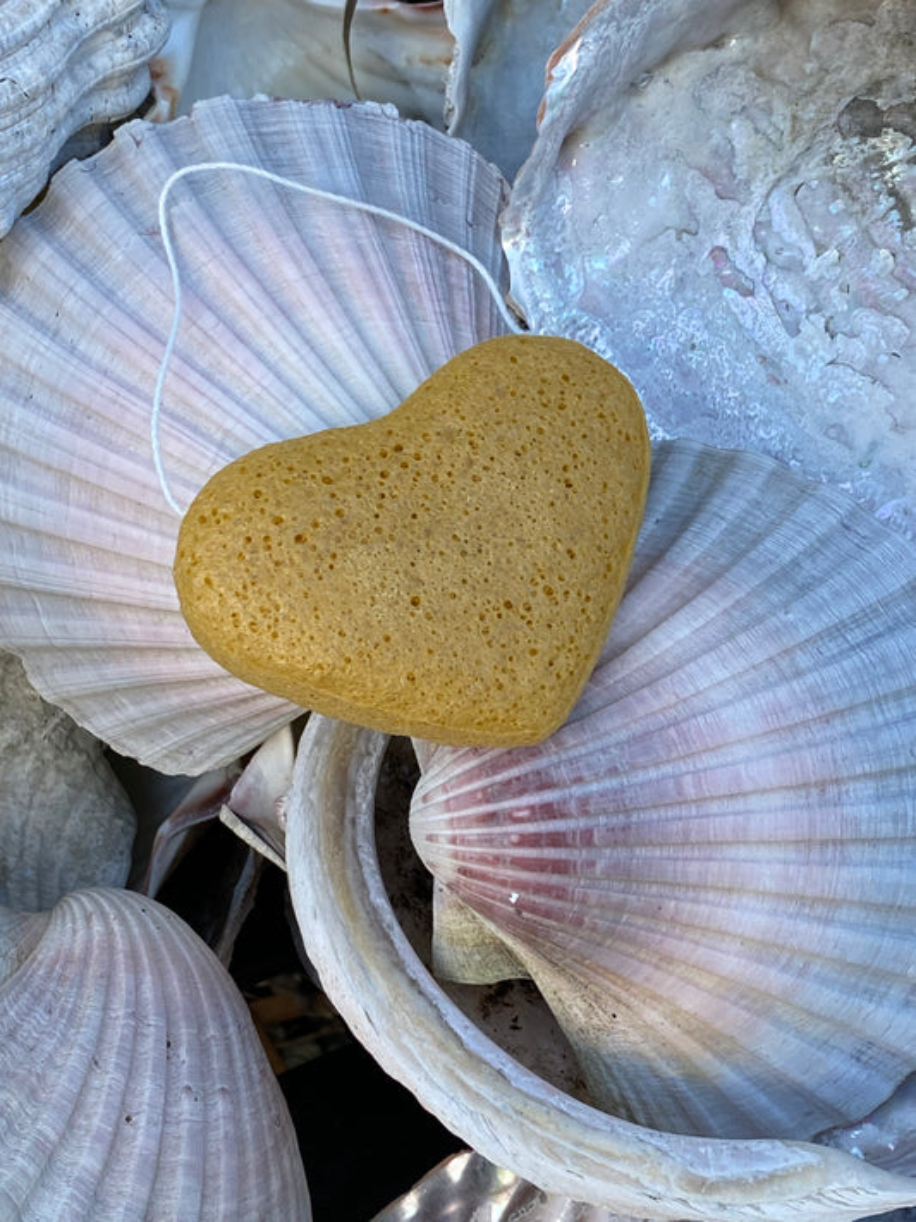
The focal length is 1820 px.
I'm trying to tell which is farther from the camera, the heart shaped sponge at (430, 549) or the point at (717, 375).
The point at (717, 375)
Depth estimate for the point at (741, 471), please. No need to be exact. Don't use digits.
Thirty-eight centimetres
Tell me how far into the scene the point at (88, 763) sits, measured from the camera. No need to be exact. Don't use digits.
Forty-five centimetres
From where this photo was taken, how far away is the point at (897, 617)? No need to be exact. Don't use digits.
Thirty-seven centimetres
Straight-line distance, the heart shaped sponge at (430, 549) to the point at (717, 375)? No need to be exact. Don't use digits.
Fourteen centimetres
